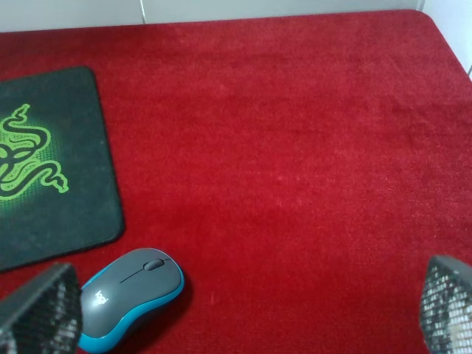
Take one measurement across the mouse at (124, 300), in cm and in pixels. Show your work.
Physical span ~ 5.3 cm
Opposite edges: (100, 270), (140, 320)
Span in pixels = sqrt((140 - 100)**2 + (320 - 270)**2) = 64 px
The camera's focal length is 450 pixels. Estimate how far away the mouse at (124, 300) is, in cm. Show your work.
Distance from the camera = focal length * physical span / span in pixels = 450 * 5.3 / 64 = 37.3 cm
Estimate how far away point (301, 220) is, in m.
0.426
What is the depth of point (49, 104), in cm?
53.6
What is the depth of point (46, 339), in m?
0.101
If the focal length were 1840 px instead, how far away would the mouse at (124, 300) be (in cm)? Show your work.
Distance from the camera = focal length * physical span / span in pixels = 1840 * 5.3 / 64 = 152.4 cm
